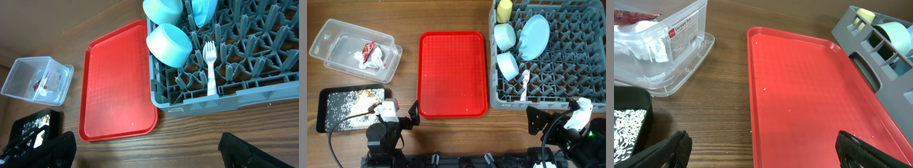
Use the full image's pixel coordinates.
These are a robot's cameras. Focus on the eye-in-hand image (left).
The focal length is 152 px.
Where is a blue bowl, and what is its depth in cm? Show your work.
Location: (169, 38)
Edge pixels: (151, 32), (188, 57)
Span in pixels = √((188 - 151)² + (57 - 32)²) = 45 px
True span ≈ 10.3 cm
Depth = focal length × true span / span in pixels = 152 × 10.3 / 45 = 34.8 cm
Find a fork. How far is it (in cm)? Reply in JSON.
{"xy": [211, 65], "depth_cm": 35.5}
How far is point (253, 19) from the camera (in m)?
0.377
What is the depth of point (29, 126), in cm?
66.2
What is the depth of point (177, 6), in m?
0.406
